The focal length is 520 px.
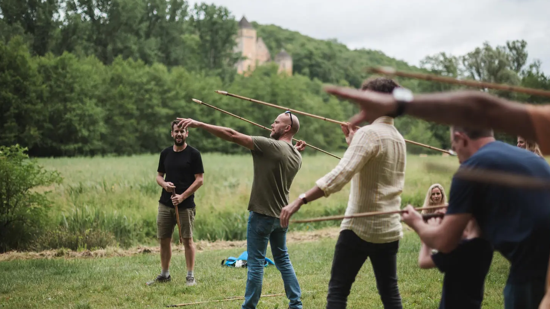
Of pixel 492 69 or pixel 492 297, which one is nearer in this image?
pixel 492 297

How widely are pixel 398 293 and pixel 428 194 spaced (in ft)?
2.90

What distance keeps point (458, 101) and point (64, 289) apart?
7.39 metres

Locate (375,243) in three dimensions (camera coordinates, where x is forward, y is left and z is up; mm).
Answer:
(4067, -791, -703)

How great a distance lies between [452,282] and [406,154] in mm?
1061

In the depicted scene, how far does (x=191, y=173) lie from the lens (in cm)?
799

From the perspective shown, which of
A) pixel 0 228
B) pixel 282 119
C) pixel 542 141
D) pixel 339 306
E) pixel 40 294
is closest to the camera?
pixel 542 141

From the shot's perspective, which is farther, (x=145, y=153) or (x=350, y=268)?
(x=145, y=153)

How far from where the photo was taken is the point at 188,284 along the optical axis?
780cm

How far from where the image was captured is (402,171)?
13.7 feet

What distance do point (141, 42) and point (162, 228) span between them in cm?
6467

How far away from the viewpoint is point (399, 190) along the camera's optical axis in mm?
4135

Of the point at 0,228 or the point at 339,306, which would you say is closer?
the point at 339,306

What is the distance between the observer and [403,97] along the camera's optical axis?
169cm

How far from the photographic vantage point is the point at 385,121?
4.13 meters

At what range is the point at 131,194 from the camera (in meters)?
17.6

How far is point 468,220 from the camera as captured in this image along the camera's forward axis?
9.09 ft

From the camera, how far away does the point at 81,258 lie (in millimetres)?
10902

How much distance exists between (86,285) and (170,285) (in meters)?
1.32

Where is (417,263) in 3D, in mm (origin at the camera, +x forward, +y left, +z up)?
(9049, -2485, -1903)

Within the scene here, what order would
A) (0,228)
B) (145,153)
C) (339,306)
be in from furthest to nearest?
(145,153)
(0,228)
(339,306)

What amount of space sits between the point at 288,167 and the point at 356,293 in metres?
2.18

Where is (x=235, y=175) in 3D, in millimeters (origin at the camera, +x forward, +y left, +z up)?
(27378, 2078, -1086)
